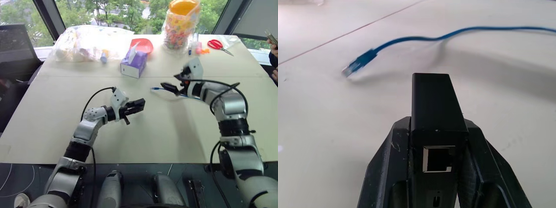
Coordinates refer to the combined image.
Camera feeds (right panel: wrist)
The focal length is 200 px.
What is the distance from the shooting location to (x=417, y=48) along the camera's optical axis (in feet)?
0.835

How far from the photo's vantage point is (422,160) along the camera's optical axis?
70mm

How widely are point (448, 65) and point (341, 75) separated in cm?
11.8

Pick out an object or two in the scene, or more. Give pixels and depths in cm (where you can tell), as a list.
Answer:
- small black box (435,111): 7.5 cm
- blue Ethernet cable (453,34)

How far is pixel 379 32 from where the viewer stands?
284mm

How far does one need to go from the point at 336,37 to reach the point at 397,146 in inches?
9.70

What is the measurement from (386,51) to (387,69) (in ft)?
0.126

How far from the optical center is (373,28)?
29.6 cm

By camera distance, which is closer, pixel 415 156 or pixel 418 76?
pixel 415 156

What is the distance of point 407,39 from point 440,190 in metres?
0.231

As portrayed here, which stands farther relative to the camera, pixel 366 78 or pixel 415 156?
pixel 366 78

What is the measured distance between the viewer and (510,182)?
6.0cm

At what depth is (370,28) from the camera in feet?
0.971

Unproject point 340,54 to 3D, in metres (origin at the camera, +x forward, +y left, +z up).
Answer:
(0.231, 0.090, 0.059)

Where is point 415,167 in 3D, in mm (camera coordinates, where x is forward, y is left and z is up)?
(71, 1, -23)

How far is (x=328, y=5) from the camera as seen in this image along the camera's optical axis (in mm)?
371

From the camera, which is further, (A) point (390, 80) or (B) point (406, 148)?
(A) point (390, 80)

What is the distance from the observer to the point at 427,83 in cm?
9.0
